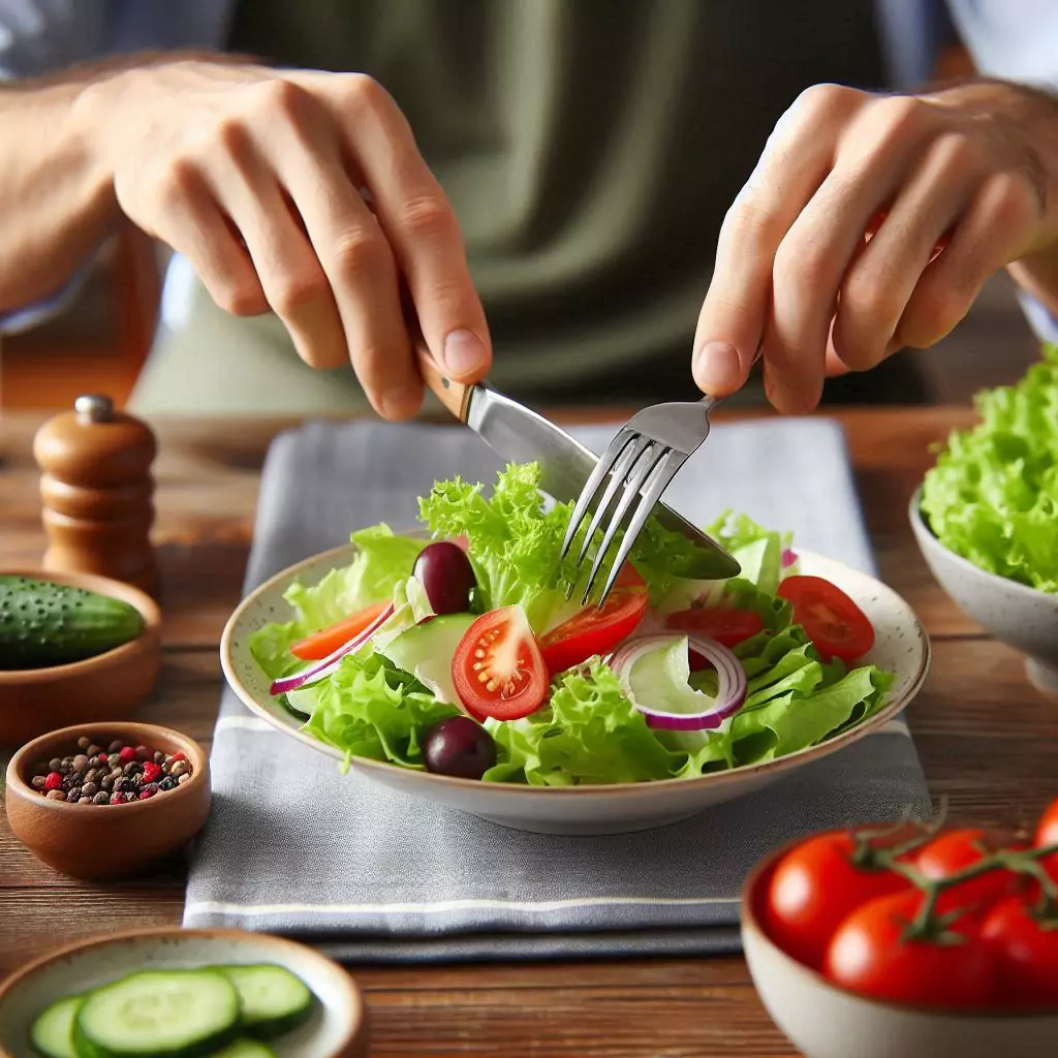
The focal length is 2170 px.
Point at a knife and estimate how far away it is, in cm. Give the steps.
Position in the image: (556, 459)
Edge pixels: (415, 351), (737, 573)
Span in pixels = sqrt((737 - 415)**2 + (573 - 351)**2) = 391 px
Actual span ~ 14.9 cm
Distance = focal length * actual span / span in pixels = 2170 * 14.9 / 391 = 82.7 cm
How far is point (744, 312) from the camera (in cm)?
82.9
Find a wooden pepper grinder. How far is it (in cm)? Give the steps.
Position in the image: (98, 492)
Edge pixels: (84, 397), (116, 579)
Span in pixels = sqrt((116 - 84)**2 + (579 - 397)**2) = 185 px
Actual span ~ 8.1 cm
Distance = focal length * actual span / span in pixels = 2170 * 8.1 / 185 = 95.0 cm
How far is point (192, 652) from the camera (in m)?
0.919
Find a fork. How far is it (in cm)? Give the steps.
Position in the image: (641, 479)
Edge pixels: (581, 604), (758, 346)
Span in pixels = sqrt((758 - 581)**2 + (604 - 346)**2) = 313 px
Actual span ~ 11.4 cm
Distance = focal length * actual span / span in pixels = 2170 * 11.4 / 313 = 79.0 cm
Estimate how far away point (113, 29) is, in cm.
128.4
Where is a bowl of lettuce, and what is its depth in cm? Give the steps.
Position in the image: (570, 664)
Edge pixels: (221, 649), (925, 675)
Span in pixels = sqrt((925 - 221)**2 + (675 - 649)**2) = 704 px
Actual span ~ 25.2 cm
Distance = focal length * actual span / span in pixels = 2170 * 25.2 / 704 = 77.7 cm
